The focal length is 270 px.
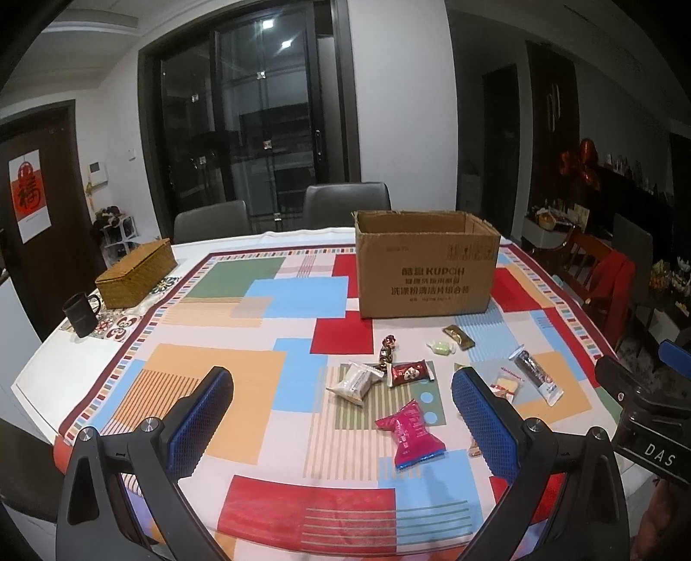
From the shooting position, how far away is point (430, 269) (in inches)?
15.41

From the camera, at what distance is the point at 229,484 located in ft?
0.703

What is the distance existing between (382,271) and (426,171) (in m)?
1.292

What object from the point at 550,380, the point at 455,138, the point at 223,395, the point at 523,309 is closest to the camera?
the point at 223,395

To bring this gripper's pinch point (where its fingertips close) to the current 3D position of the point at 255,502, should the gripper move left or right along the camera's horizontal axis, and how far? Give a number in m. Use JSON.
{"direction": "left", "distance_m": 0.089}

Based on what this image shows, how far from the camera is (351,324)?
0.445 m

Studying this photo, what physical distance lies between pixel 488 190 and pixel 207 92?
341.8 cm

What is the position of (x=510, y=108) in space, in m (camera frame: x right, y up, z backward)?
(1.893, 2.093, -1.992)

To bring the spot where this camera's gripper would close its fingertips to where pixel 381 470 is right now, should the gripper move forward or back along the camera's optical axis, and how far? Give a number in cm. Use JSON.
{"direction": "forward", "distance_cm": 10.0}

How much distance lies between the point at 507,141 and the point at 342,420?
3379 mm

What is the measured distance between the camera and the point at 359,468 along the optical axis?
0.237 meters

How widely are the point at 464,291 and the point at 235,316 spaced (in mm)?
419

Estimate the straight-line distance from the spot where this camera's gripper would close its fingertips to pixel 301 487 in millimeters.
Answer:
190

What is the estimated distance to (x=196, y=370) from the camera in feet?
1.200

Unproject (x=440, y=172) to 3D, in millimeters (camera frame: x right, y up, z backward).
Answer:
(585, 721, -1396)

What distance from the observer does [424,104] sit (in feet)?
3.865

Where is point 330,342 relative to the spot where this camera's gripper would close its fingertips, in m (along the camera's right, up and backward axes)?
(-0.018, -0.042, -0.279)

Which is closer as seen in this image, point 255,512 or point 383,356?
point 255,512

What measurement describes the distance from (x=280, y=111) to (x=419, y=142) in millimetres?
869

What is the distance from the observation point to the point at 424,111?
3.953ft

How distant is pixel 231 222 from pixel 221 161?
924mm

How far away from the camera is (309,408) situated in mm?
308

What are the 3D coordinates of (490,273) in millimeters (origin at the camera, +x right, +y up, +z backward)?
(244, 33, -388)

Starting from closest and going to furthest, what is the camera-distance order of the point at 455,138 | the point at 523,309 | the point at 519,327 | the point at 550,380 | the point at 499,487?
the point at 499,487 < the point at 550,380 < the point at 519,327 < the point at 523,309 < the point at 455,138

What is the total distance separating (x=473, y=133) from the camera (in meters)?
2.921

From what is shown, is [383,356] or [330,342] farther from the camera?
[330,342]

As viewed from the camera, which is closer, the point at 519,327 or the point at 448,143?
the point at 519,327
